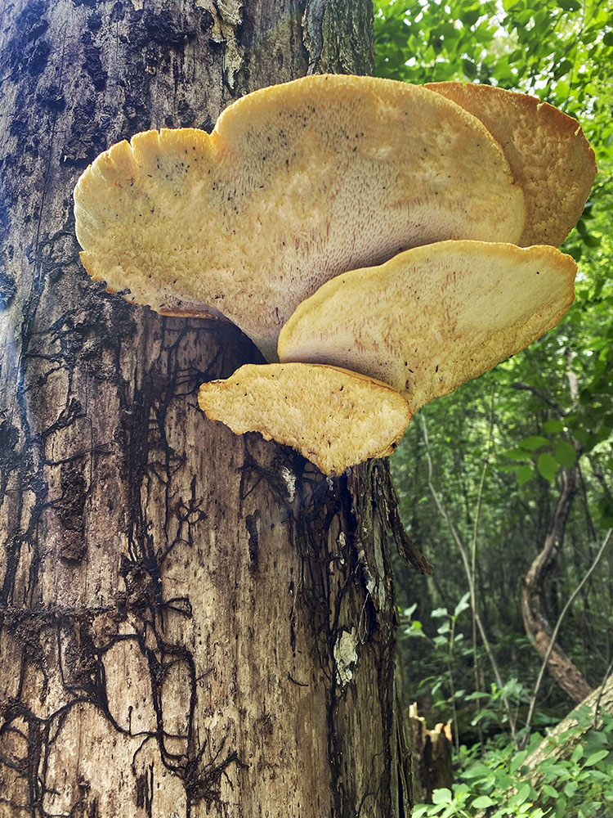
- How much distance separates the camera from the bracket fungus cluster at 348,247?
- approx. 19.1 inches
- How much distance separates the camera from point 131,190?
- approx. 17.4 inches
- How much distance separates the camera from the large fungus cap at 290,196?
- approx. 17.8 inches
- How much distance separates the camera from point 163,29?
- approx. 22.4 inches
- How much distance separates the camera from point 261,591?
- approx. 19.0 inches
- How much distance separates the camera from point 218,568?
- approx. 18.7 inches
